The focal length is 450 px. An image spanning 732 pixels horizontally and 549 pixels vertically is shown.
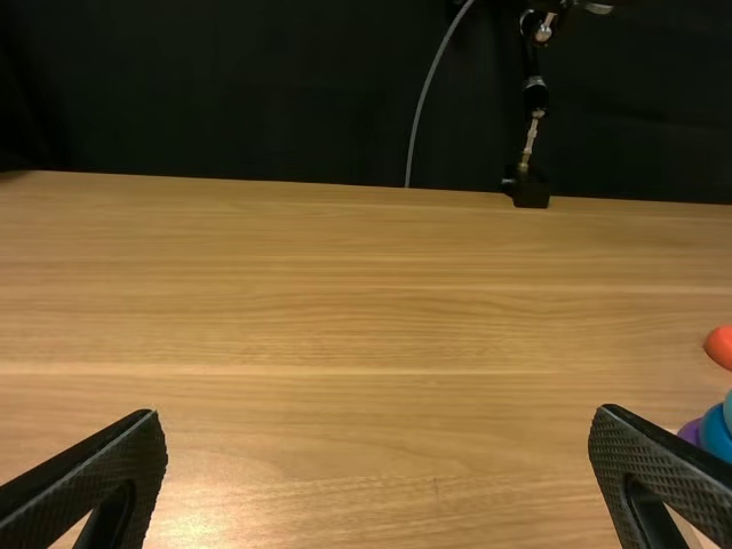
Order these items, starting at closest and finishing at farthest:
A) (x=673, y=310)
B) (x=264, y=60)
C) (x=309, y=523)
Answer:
1. (x=309, y=523)
2. (x=673, y=310)
3. (x=264, y=60)

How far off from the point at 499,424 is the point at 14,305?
1.208 feet

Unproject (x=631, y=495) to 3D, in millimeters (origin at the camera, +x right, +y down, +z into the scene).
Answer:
(41, 35, 68)

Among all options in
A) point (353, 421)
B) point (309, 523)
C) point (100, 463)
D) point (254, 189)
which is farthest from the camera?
point (254, 189)

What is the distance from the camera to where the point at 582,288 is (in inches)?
16.96

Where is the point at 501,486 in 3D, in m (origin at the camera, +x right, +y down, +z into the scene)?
(0.073, 0.119, 0.246)

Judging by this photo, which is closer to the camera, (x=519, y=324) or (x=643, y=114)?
(x=519, y=324)

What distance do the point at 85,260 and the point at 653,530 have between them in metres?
0.455

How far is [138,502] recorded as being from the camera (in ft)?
0.236

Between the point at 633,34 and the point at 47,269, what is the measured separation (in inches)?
30.66

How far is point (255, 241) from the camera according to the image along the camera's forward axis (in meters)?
0.455

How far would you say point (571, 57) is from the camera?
648 mm

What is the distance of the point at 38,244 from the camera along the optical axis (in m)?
0.419

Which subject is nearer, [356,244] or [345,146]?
[356,244]

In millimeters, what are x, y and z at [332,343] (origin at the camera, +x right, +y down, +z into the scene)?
(-28, 53, 335)

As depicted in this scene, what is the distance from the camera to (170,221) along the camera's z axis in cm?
47.9

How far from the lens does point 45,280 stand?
371 mm

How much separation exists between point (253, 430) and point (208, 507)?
1.93 inches

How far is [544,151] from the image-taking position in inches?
28.31

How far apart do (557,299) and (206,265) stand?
325mm

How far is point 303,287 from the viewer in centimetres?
39.4

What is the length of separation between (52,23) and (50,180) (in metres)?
0.210

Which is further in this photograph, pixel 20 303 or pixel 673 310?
pixel 673 310
